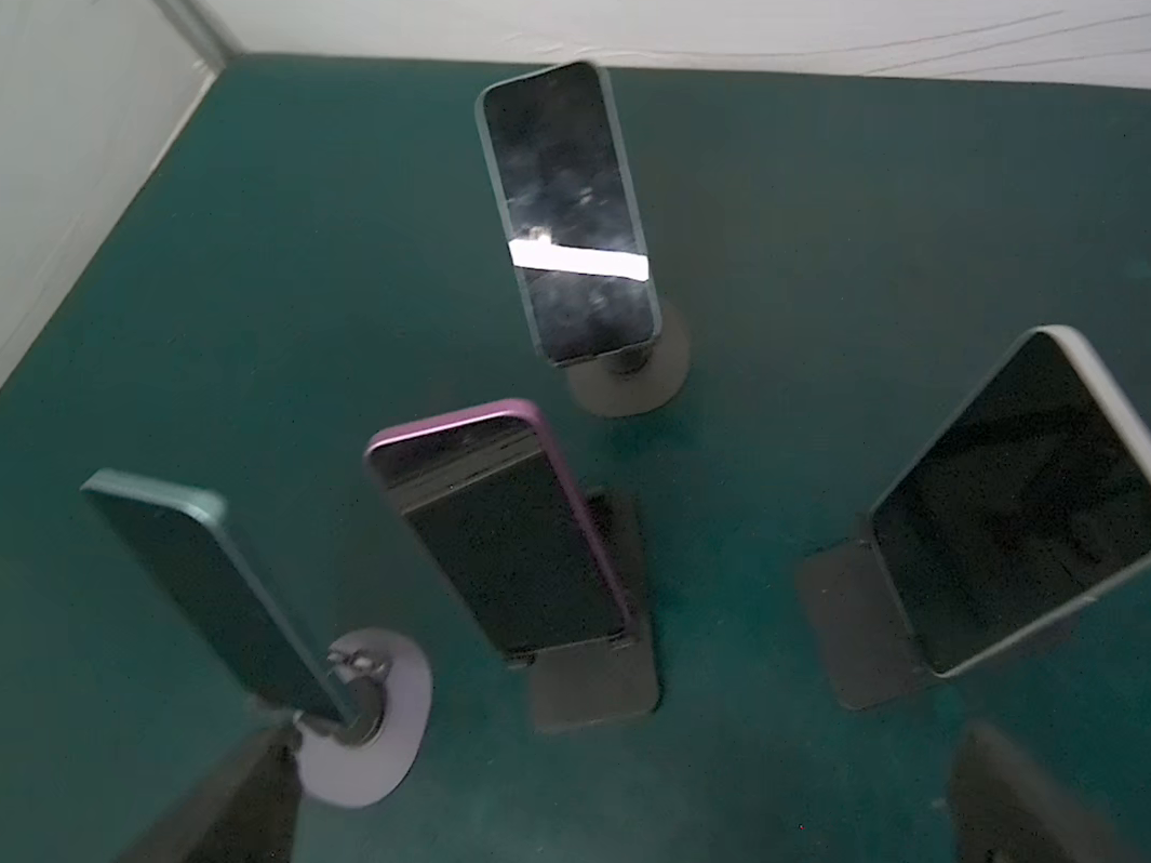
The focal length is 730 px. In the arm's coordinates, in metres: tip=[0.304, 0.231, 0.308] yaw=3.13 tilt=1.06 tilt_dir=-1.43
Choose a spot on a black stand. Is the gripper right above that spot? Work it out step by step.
Black stand: pixel (871, 654)
Where the gripper would land: (779, 826)
Gap right in the image ≈ 0.052 m
Gap up in the image ≈ 0.067 m
Image right, in the arm's axes = (cos(yaw), sin(yaw)) = (cos(3.13), sin(3.13)) = (-1.000, 0.012)
Image up, in the arm's axes = (-sin(yaw), cos(yaw)) = (-0.012, -1.000)
Move = gap right · image right + gap up · image up = 0.052 · (-1.000, 0.012) + 0.067 · (-0.012, -1.000) = (-0.053, -0.066) m
Goal = tip + move = (0.304, 0.231) + (-0.053, -0.066) = (0.251, 0.165) m
Length of the move = √((-0.053)² + (-0.066)²) = 0.085 m
Lined up (within 0.02 m)? 0.085 ≥ 0.02, so no
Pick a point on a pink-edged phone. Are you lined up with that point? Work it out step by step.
Pink-edged phone: pixel (468, 469)
Where the gripper would land: (779, 826)
Gap right in the image ≈ -0.095 m
Gap up in the image ≈ 0.110 m
Image right, in the arm's axes = (cos(yaw), sin(yaw)) = (cos(3.13), sin(3.13)) = (-1.000, 0.012)
Image up, in the arm's axes = (-sin(yaw), cos(yaw)) = (-0.012, -1.000)
Move = gap right · image right + gap up · image up = -0.095 · (-1.000, 0.012) + 0.110 · (-0.012, -1.000) = (0.094, -0.111) m
Goal = tip + move = (0.304, 0.231) + (0.094, -0.111) = (0.398, 0.120) m
Length of the move = √(0.094² + (-0.111)²) = 0.145 m
Lined up (within 0.02 m)? 0.145 ≥ 0.02, so no
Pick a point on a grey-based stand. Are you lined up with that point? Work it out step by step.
Grey-based stand: pixel (633, 380)
Where the gripper would land: (779, 826)
Gap right in the image ≈ -0.063 m
Gap up in the image ≈ 0.227 m
Image right, in the arm's axes = (cos(yaw), sin(yaw)) = (cos(3.13), sin(3.13)) = (-1.000, 0.012)
Image up, in the arm's axes = (-sin(yaw), cos(yaw)) = (-0.012, -1.000)
Move = gap right · image right + gap up · image up = -0.063 · (-1.000, 0.012) + 0.227 · (-0.012, -1.000) = (0.060, -0.228) m
Goal = tip + move = (0.304, 0.231) + (0.060, -0.228) = (0.364, 0.003) m
Length of the move = √(0.060² + (-0.228)²) = 0.236 m
Lined up (within 0.02 m)? 0.236 ≥ 0.02, so no
